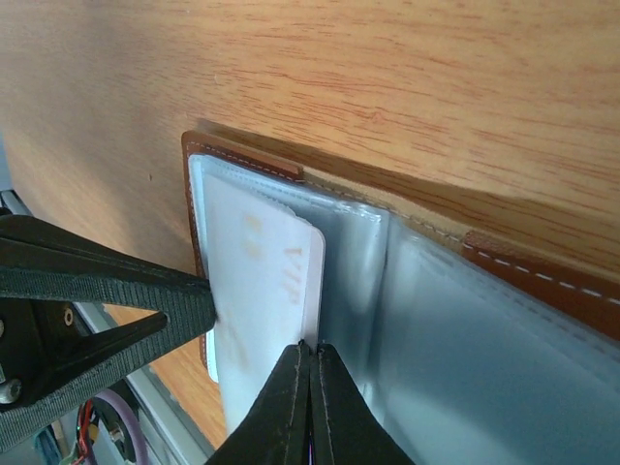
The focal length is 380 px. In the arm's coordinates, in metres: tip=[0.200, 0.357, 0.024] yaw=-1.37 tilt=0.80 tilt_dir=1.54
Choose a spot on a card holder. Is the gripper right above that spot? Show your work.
Card holder: pixel (479, 373)
Spot straight below the gripper: (345, 343)
Offset right in the image ≈ 0.038 m
Offset up in the image ≈ 0.014 m, after correcting for the viewing angle (in raw pixels, the point is below the landing spot)
Image right, in the arm's axes = (cos(yaw), sin(yaw)) = (cos(-1.37), sin(-1.37)) = (0.199, -0.980)
Image up, in the arm's axes = (-sin(yaw), cos(yaw)) = (0.980, 0.199)
Move = offset right × image right + offset up × image up = 0.038 × (0.199, -0.980) + 0.014 × (0.980, 0.199) = (0.021, -0.034) m
Target = tip + move = (0.200, 0.357) + (0.021, -0.034) = (0.221, 0.323) m
Length of the move = √(0.021² + (-0.034)²) = 0.040 m
Lined up (within 0.02 m)? 0.040 ≥ 0.02, so no
